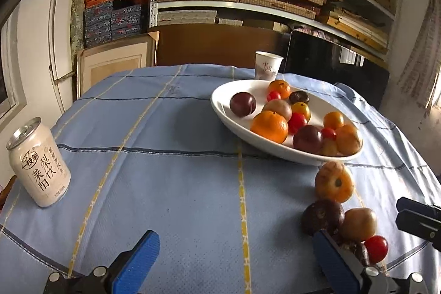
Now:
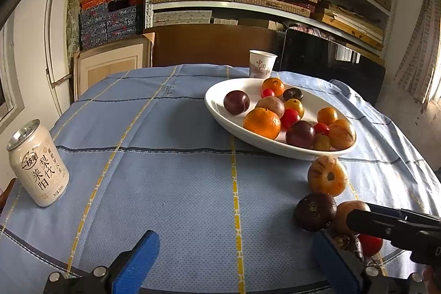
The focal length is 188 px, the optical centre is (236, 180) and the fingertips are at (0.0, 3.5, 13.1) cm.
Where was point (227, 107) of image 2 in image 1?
[234, 109]
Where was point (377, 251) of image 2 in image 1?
[382, 258]
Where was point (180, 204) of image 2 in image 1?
[185, 208]
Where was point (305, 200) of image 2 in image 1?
[312, 206]
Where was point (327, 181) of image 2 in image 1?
[335, 187]
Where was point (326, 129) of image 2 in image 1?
[333, 134]
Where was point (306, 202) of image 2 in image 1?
[313, 209]
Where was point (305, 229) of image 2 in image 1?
[312, 236]
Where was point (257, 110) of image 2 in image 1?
[264, 113]
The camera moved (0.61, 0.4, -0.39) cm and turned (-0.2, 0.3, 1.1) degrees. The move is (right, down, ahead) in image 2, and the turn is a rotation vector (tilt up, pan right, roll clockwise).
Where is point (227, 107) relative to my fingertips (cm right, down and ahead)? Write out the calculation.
In image 1: (234, 109)
Lens distortion: small
With the camera's turn undone = (234, 109) rotated by (0.2, -0.3, -1.1) degrees = (232, 108)
Shift in x = 232 - 227 = 5 px, too small to triangulate
Estimated depth ~ 27.4 cm
Right of the camera ~ -1.3 cm
Down from the camera ~ -11.2 cm
From the fingertips = (right, down, depth) - fingertips = (-1.3, -11.2, 27.4) - (0.0, 3.5, 13.1) = (-1.3, -14.7, 14.3) cm
Would closing now pinch that exact spot? no
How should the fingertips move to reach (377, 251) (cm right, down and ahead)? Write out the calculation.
In image 1: (382, 258)
Lens distortion: too large to triangulate
Estimated depth ~ 13.7 cm
Right of the camera ~ 14.0 cm
Down from the camera ~ 7.1 cm
From the fingertips = (right, down, depth) - fingertips = (14.0, 7.1, 13.7) - (0.0, 3.5, 13.1) = (14.0, 3.6, 0.6) cm
Would closing now pinch that exact spot? no
